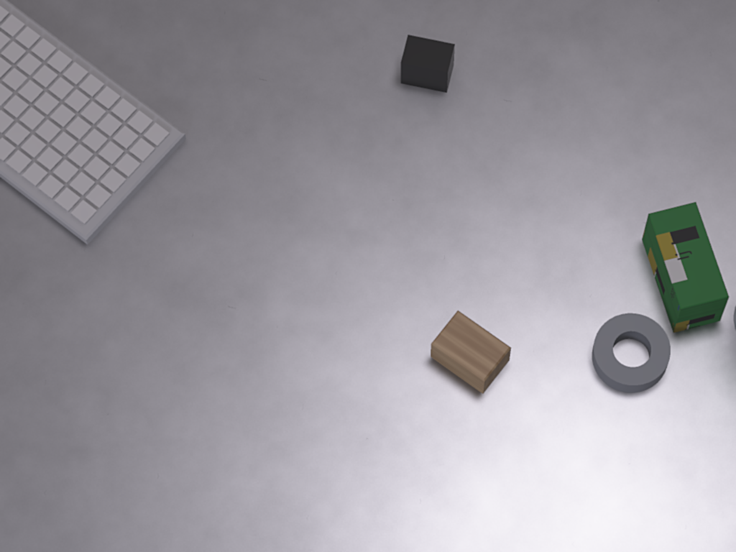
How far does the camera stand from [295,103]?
6.545ft

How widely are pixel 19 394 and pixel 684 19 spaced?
67.8 centimetres

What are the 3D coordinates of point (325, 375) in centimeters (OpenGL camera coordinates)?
(-3.6, -8.4, -189.9)

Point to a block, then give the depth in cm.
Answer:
[427, 63], 196.4 cm

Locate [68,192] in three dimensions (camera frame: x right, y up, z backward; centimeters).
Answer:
(-25.9, 7.2, -194.7)

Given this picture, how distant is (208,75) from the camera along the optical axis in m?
2.006

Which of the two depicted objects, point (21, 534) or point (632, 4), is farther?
point (632, 4)

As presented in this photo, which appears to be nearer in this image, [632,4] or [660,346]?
[660,346]

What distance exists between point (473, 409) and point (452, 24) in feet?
1.197

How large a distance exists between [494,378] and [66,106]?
449 millimetres

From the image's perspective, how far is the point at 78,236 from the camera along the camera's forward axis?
1.944 meters

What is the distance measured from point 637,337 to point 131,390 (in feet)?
1.407

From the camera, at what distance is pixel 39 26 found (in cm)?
201.1

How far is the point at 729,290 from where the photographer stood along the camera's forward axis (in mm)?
1923

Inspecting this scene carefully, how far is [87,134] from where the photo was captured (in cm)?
197.1

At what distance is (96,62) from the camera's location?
201.3 centimetres

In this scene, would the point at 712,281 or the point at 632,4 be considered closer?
the point at 712,281

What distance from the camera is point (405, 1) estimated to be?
203.2cm
